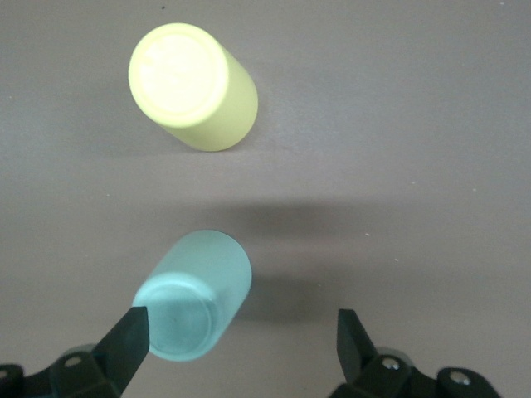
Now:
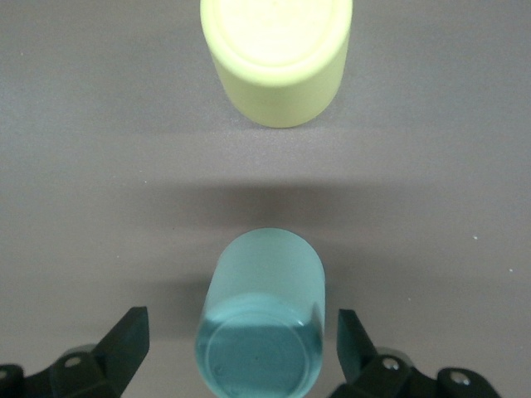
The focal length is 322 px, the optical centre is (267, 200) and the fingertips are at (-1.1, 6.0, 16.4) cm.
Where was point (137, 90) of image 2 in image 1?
[100, 123]
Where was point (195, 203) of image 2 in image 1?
[147, 211]
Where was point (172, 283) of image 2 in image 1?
[130, 276]
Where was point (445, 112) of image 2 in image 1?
[336, 137]
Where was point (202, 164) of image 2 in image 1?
[152, 180]
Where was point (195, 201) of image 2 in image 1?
[147, 209]
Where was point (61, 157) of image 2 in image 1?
[41, 176]
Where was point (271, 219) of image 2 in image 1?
[206, 223]
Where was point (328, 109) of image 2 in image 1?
[248, 136]
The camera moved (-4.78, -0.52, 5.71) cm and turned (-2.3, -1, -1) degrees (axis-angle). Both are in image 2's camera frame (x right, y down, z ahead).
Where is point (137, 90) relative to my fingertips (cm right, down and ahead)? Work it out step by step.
Same point in image 1: (100, 123)
Lens distortion: small
Without the rotation = (100, 123) rotated by (2.3, 1, 1) degrees = (107, 107)
Parallax in x = 107 - 137 = -30 px
Pixels from centre = 107 - 267 = -160 px
Depth = (focal length * move right - pixels from centre * move ahead) / parallax = (322 * (-4.78) - (-160) * 5.71) / (-30) = (-1539.16 - (-913.6)) / (-30) = -625.56 / (-30) = 20.9 cm
Right of the camera = (x - centre x) * depth / focal length = (137 - 267) * 20.9 / 322 = -8.4 cm
Down from the camera = (y - centre y) * depth / focal length = (90 - 200) * 20.9 / 322 = -7.1 cm
Offset = (right, down, depth) - fingertips = (-8.4, -7.1, 20.9) - (-1.1, 6.0, 16.4) = (-7.3, -13.1, 4.5) cm
Would closing now pinch that exact spot? no
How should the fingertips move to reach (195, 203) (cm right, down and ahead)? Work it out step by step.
Same point in image 1: (147, 211)
Lens distortion: small
Without the rotation = (147, 211) rotated by (2.3, 1, 1) degrees = (153, 196)
Parallax in x = 153 - 195 = -42 px
Pixels from centre = 153 - 267 = -114 px
Depth = (focal length * move right - pixels from centre * move ahead) / parallax = (322 * (-4.78) - (-114) * 5.71) / (-42) = (-1539.16 - (-650.94)) / (-42) = -888.22 / (-42) = 21.1 cm
Right of the camera = (x - centre x) * depth / focal length = (195 - 267) * 21.1 / 322 = -4.7 cm
Down from the camera = (y - centre y) * depth / focal length = (203 - 200) * 21.1 / 322 = 0.2 cm
Offset = (right, down, depth) - fingertips = (-4.7, 0.2, 21.1) - (-1.1, 6.0, 16.4) = (-3.6, -5.8, 4.7) cm
Would closing now pinch that exact spot? no
